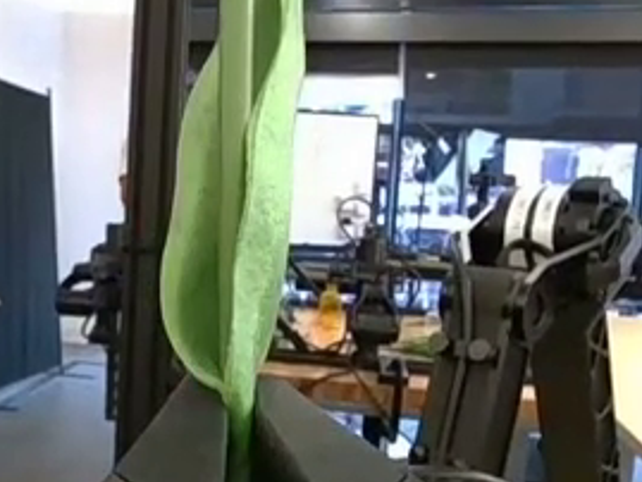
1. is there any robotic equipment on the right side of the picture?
yes, a black robot arm
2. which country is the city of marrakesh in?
morocco
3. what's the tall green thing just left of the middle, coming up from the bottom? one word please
leaf
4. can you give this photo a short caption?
robot gripper in a workshop
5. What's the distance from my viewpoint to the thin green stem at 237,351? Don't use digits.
ten centimetres
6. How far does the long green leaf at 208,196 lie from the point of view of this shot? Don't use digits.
ten centimetres
